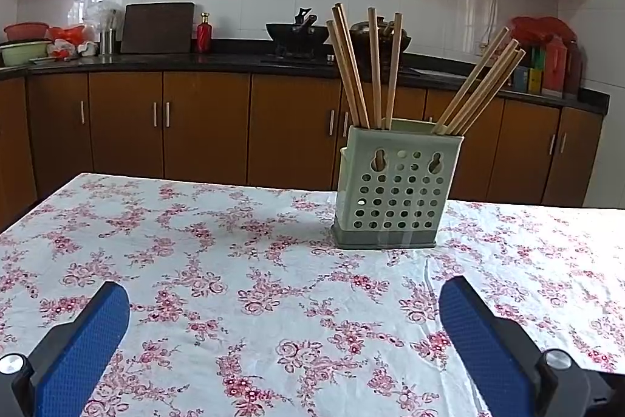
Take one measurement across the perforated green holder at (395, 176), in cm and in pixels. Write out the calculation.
Actual size ≈ 15.1 cm
Edges: (390, 248), (405, 120)
Size in the image = √((405 − 390)² + (248 − 120)²) = 129 px
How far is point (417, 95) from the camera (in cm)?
148.5
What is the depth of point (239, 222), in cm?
45.2
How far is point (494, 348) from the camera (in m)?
0.074
